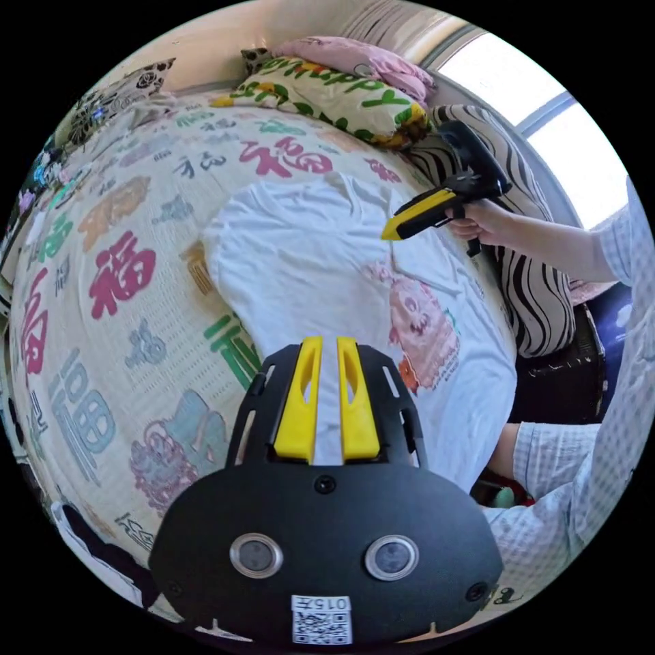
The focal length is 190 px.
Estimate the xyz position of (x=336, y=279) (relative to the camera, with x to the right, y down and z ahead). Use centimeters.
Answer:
(1.0, -8.4, 28.5)

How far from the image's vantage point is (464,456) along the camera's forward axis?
0.306 metres

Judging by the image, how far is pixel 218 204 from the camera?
250mm

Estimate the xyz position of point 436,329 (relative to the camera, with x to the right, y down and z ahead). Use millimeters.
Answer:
(210, -11, 344)

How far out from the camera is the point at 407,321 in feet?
1.040

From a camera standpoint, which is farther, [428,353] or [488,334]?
[488,334]

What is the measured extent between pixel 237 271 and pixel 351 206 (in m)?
0.279

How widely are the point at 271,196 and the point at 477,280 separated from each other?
0.664 meters

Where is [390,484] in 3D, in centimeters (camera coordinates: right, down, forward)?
(1.8, 4.4, 4.5)

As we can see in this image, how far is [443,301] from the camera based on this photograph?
1.242ft

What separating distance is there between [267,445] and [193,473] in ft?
0.700

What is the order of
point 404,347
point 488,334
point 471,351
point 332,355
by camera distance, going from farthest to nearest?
point 488,334 → point 471,351 → point 404,347 → point 332,355

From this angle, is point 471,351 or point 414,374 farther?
point 471,351

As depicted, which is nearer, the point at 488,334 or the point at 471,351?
the point at 471,351

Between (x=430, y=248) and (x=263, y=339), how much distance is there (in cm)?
44.3

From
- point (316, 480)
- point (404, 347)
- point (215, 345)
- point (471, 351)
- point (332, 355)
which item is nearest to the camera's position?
point (316, 480)

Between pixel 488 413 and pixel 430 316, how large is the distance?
322 millimetres

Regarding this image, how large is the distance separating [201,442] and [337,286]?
27.9 cm

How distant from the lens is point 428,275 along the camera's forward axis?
0.376m

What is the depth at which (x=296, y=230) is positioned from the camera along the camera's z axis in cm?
28.2

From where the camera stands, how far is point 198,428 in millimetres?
177

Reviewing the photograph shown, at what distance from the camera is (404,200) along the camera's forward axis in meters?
0.468

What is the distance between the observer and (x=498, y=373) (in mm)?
427
